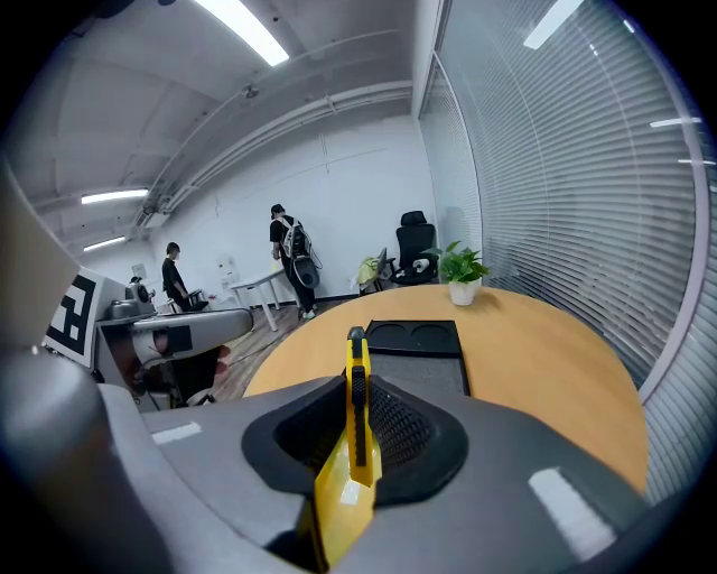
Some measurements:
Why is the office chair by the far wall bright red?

The office chair by the far wall is actually black, not red.

depth from camera for pixel 276,241
Report lengths in meters. Roughly is fine.

2.0 metres

How far off is pixel 436,160 from pixel 278,264? Report lengths in meters. Roughly is fine.

2.8 metres

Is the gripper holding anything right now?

Yes, it has a yellow and black tool-like object between its jaws.

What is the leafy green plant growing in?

A white pot

So how far away from us is the box seen at 417,336 in this picture? Report lengths in meters. Roughly is fine.

0.3 metres

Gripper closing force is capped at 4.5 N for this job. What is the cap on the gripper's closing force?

The closing force is capped at 4.5 N.

